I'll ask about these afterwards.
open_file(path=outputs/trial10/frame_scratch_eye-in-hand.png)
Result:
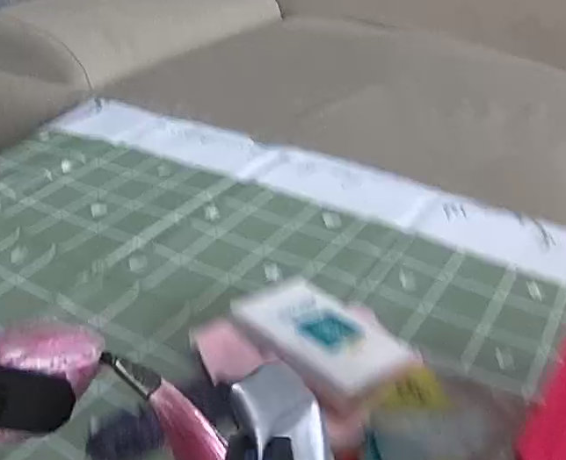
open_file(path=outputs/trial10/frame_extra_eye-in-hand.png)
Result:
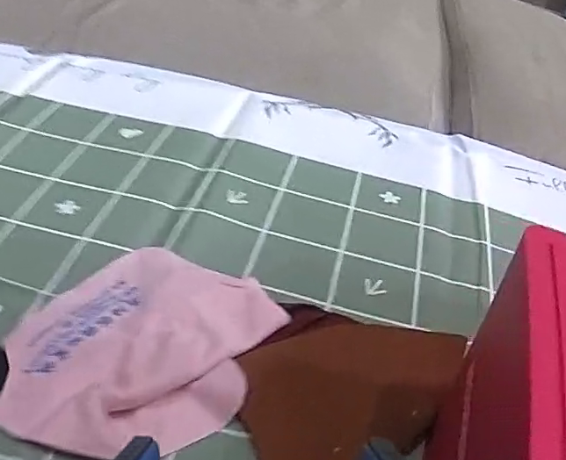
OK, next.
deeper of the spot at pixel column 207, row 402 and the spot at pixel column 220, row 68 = the spot at pixel column 220, row 68
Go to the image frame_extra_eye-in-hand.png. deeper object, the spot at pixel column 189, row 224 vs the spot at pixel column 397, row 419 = the spot at pixel column 189, row 224
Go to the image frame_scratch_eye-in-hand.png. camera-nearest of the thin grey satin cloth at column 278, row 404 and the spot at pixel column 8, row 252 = the thin grey satin cloth at column 278, row 404
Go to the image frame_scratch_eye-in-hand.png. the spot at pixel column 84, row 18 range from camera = 101.6 cm
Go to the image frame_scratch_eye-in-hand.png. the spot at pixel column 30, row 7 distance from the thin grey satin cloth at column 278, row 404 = 107.6 cm
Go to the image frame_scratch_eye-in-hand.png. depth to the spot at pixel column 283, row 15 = 138.7 cm
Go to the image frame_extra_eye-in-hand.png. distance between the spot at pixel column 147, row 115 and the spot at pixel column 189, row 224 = 13.7 cm
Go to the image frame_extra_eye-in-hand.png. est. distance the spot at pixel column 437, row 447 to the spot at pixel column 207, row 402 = 9.9 cm
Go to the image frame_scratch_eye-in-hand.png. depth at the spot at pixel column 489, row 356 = 43.0 cm
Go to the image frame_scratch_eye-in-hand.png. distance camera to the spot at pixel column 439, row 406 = 33.4 cm
